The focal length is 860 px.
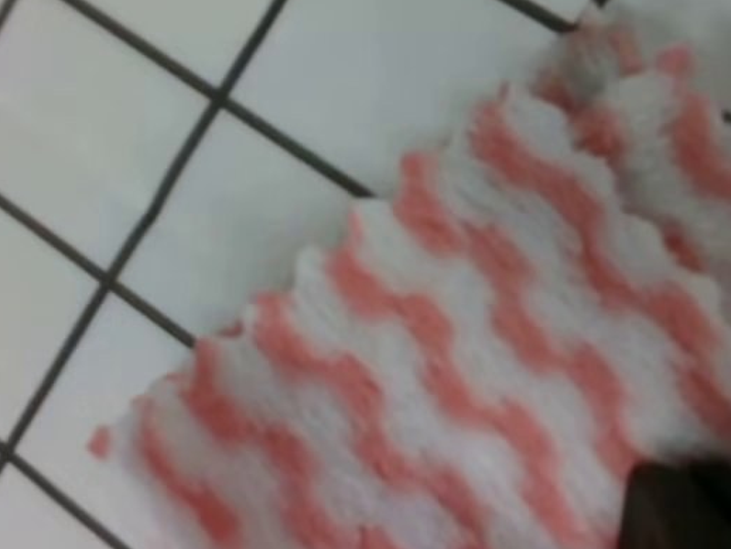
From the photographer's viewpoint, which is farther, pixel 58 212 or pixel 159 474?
pixel 58 212

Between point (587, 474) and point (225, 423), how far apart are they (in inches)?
2.17

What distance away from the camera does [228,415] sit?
5.32 inches

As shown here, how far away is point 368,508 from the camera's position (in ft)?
0.42

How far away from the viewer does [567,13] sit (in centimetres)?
14.8

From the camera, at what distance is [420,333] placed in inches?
5.39

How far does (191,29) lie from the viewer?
0.16 meters

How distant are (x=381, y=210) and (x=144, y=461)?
0.06 meters

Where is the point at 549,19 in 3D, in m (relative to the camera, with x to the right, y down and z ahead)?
(0.031, -0.043, 0.148)

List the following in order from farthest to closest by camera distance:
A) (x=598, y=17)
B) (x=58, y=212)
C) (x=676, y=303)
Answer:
(x=58, y=212) > (x=598, y=17) > (x=676, y=303)

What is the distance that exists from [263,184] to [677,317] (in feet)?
0.25

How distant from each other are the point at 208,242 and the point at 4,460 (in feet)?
0.20

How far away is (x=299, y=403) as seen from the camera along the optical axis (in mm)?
133

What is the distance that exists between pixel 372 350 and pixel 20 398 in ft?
0.26

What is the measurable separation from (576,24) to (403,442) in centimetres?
7.4

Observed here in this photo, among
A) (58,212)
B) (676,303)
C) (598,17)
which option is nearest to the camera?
(676,303)

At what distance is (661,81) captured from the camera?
0.13m

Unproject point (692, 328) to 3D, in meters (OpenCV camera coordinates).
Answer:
(0.043, 0.007, 0.116)

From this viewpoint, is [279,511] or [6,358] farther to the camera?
[6,358]

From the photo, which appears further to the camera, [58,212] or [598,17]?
[58,212]

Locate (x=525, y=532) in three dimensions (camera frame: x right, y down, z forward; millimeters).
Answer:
(22, 36, 121)

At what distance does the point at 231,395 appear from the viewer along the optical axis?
136 millimetres

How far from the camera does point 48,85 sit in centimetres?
16.9
